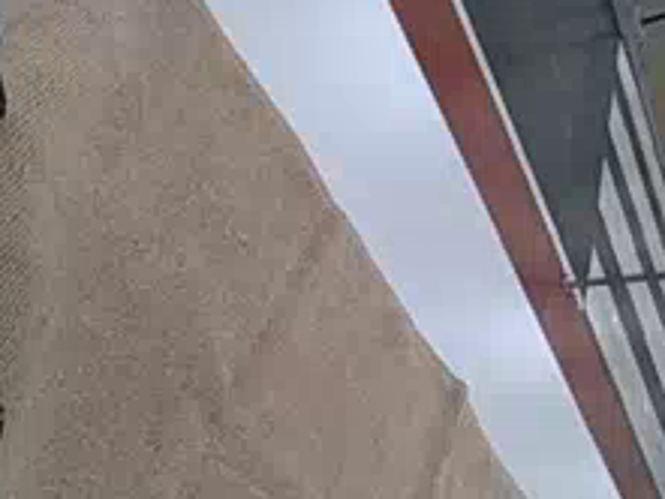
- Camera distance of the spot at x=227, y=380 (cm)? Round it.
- 30 cm
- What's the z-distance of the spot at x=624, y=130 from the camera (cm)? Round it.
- 549 cm
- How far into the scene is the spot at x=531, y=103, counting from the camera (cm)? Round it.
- 362 cm
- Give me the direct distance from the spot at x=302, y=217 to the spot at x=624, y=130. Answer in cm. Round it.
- 569 cm
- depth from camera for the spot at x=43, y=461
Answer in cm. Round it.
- 22 cm
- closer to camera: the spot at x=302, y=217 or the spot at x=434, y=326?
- The spot at x=302, y=217
